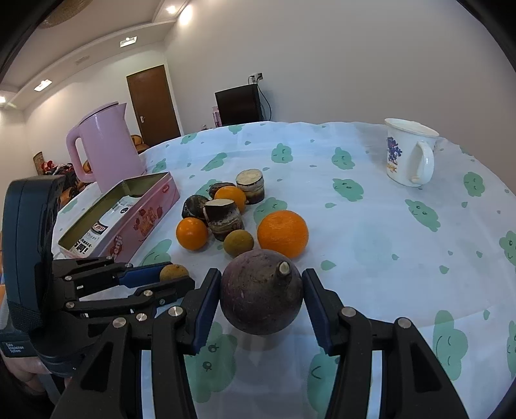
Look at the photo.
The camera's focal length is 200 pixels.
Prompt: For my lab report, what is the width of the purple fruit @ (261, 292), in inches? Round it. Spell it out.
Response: Two inches

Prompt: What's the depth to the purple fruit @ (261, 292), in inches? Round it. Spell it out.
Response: Four inches

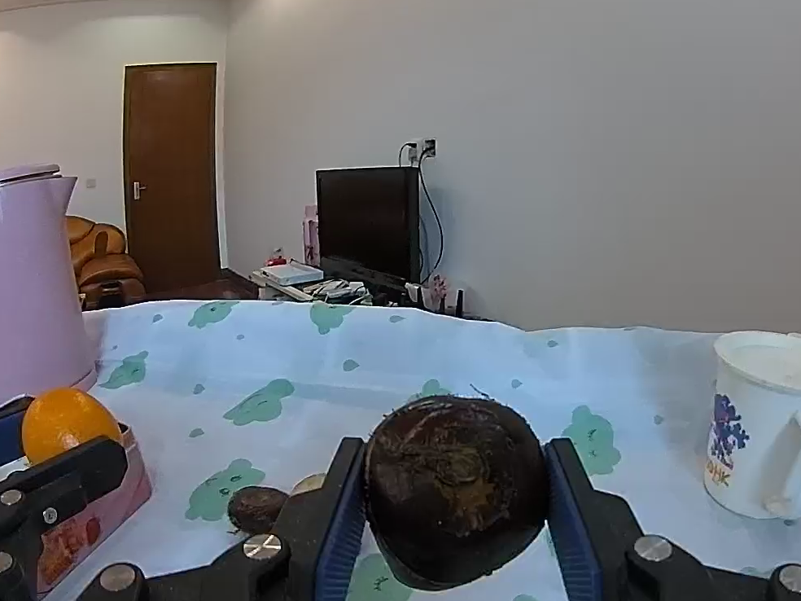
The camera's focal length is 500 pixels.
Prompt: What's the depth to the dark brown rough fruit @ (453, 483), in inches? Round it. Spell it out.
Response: Four inches

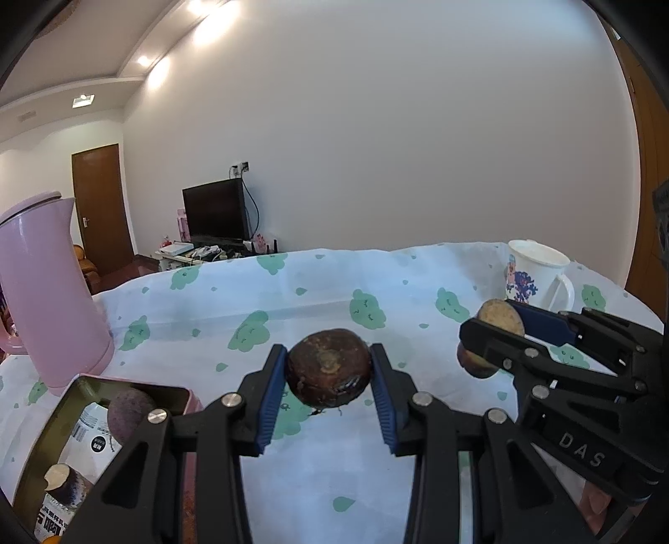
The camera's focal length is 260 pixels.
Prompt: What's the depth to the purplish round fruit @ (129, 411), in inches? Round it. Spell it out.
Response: Five inches

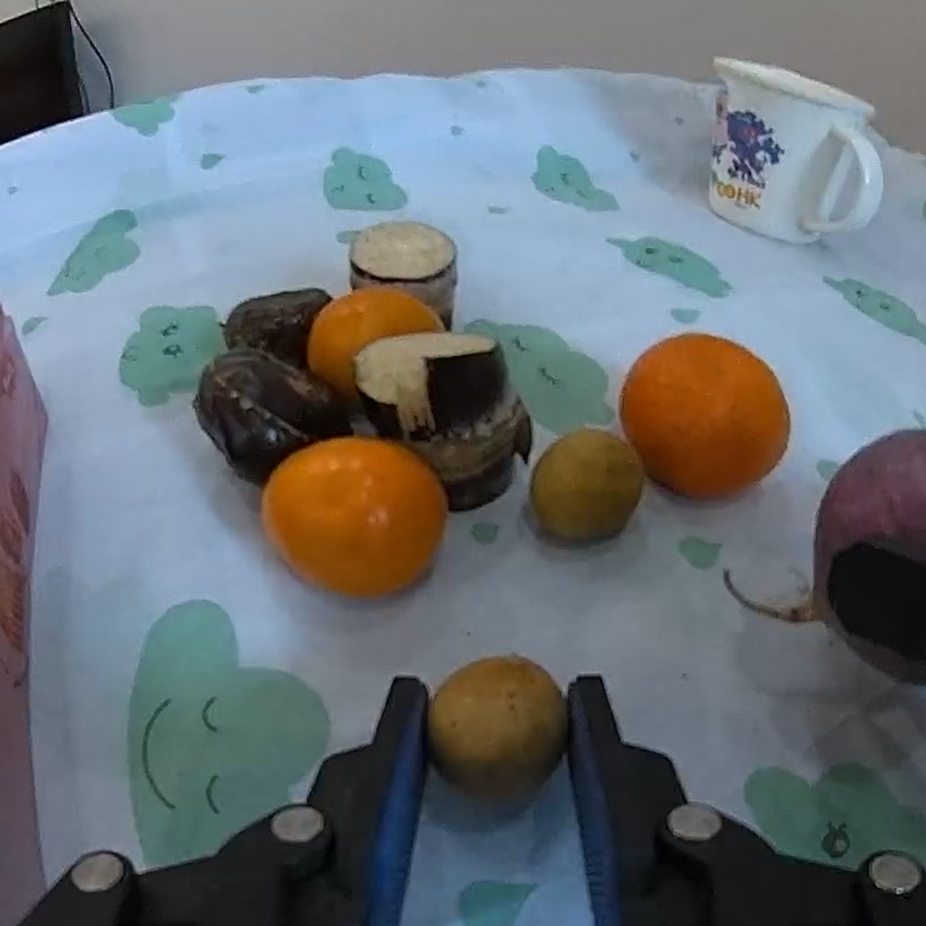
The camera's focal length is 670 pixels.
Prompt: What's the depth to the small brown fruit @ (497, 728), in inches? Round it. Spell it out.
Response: Four inches

